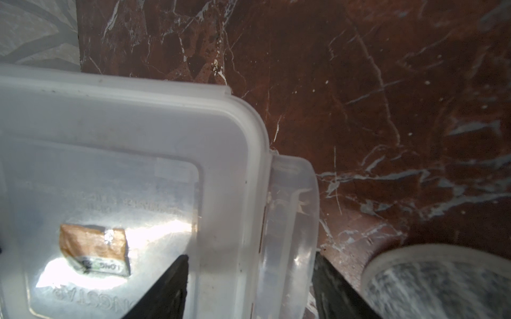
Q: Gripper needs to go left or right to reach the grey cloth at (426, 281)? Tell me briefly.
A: The grey cloth at (426, 281)? right.
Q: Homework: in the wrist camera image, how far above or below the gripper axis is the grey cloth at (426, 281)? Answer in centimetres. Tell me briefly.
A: Just 0.1 centimetres down.
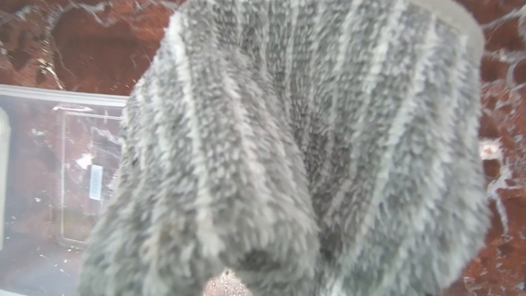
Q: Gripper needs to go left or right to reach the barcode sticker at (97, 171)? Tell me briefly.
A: The barcode sticker at (97, 171)? left.
